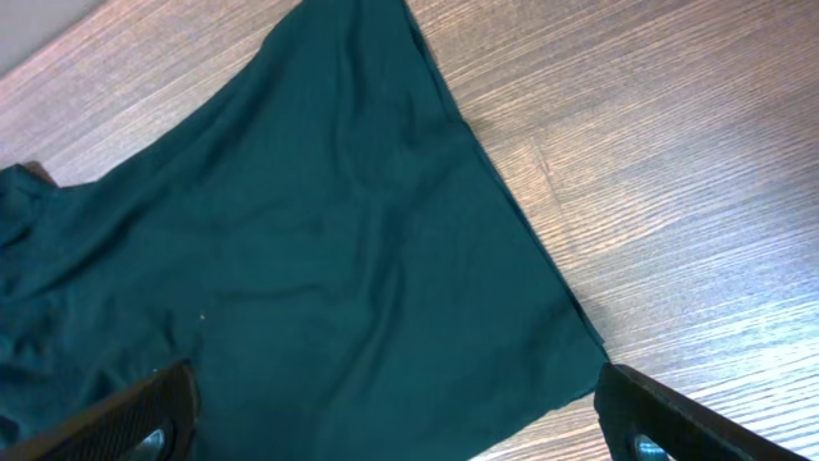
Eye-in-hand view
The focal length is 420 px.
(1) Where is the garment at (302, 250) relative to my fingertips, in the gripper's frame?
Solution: left 89 mm, down 92 mm, forward 242 mm
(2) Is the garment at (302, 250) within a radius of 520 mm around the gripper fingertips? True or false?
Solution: true
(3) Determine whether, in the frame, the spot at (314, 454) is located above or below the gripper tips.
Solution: below
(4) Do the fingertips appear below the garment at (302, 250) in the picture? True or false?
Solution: true
